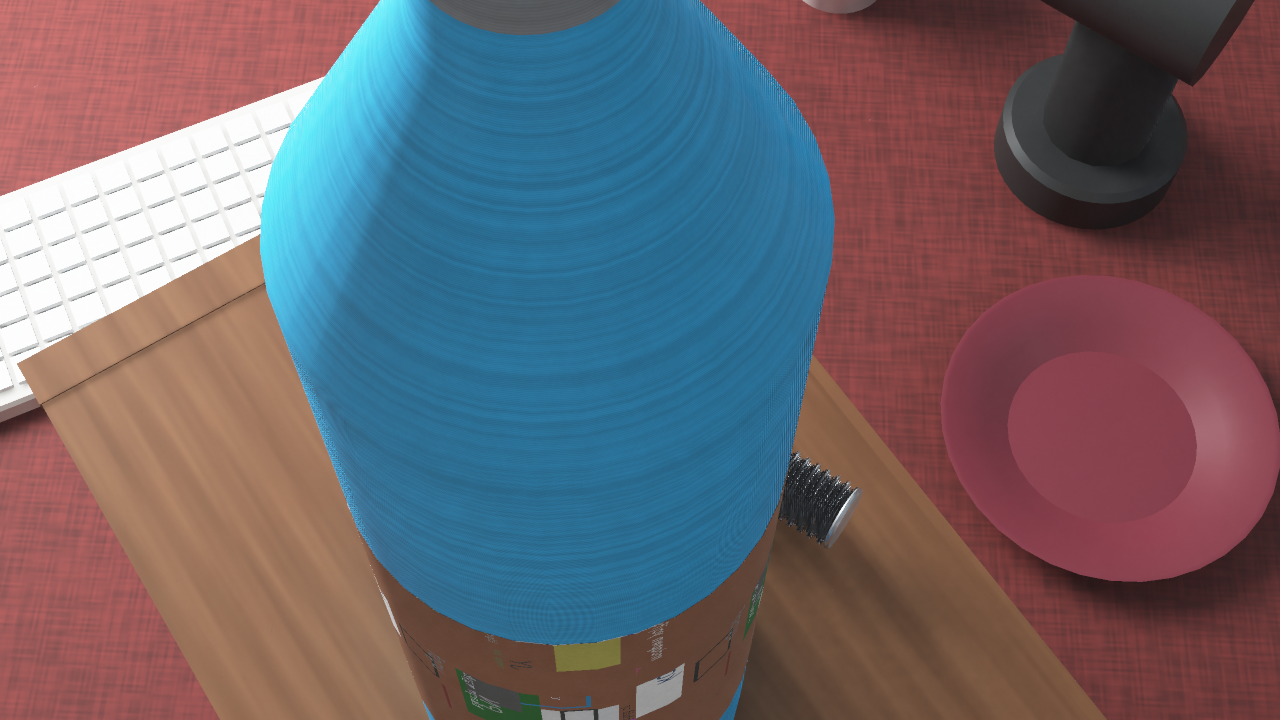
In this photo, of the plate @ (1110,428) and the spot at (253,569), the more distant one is the plate @ (1110,428).
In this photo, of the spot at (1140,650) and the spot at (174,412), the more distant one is the spot at (1140,650).
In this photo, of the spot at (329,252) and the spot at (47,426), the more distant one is the spot at (47,426).
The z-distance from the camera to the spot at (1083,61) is 0.880 m.
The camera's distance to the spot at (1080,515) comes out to 0.877 m.
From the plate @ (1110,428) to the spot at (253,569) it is 0.552 m.
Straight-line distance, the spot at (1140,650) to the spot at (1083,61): 0.302 m.
